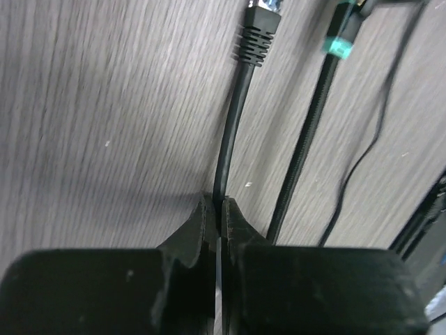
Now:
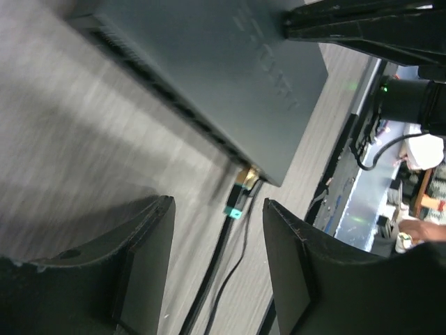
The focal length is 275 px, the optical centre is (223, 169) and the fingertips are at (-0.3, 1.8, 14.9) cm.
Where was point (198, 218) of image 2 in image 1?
[287, 65]
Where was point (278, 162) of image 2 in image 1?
out of view
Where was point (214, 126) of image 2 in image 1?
out of view
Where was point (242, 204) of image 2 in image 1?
[353, 33]
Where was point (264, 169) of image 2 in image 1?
out of view
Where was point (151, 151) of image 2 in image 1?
out of view
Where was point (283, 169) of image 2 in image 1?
out of view
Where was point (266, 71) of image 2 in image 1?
out of view
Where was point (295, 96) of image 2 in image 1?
out of view
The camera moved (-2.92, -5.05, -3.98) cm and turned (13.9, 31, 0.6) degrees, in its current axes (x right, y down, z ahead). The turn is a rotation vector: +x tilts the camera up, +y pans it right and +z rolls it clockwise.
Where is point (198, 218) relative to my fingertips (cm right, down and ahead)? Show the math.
Same point in image 1: (287, 65)
Lens distortion: small
With the camera's turn undone = (287, 65) rotated by (-13.9, -31, -0.6) degrees = (133, 136)
Disparity in y = 136 - 218 = -82 px
Pixels from centre = 136 - 169 = -33 px
Depth = (focal length · move down - pixels from centre · move ahead) / disparity = (275 · (-5.05) - (-33) · (-3.98)) / (-82) = (-1388.75 - 131.34) / (-82) = -1520.09 / (-82) = 18.5 cm
Right of the camera = (x - centre x) · depth / focal length = (198 - 223) · 18.5 / 275 = -1.7 cm
Down from the camera = (y - centre y) · depth / focal length = (218 - 169) · 18.5 / 275 = 3.3 cm
Offset = (right, down, depth) - fingertips = (-1.7, 3.3, 18.5) - (-0.3, 1.8, 14.9) = (-1.4, 1.5, 3.6) cm
Would the fingertips close on that exact spot? no
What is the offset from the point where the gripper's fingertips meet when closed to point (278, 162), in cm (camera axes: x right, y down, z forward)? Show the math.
Same point in image 1: out of view, so can't triangulate
Estimated depth ≈ 19.0 cm
Right of the camera = (x - centre x) · depth / focal length = (278 - 223) · 19.0 / 275 = 3.8 cm
Down from the camera = (y - centre y) · depth / focal length = (162 - 169) · 19.0 / 275 = -0.5 cm
Offset = (right, down, depth) - fingertips = (3.8, -0.5, 19.0) - (-0.3, 1.8, 14.9) = (4.1, -2.3, 4.1) cm
Would the fingertips close on that exact spot? no
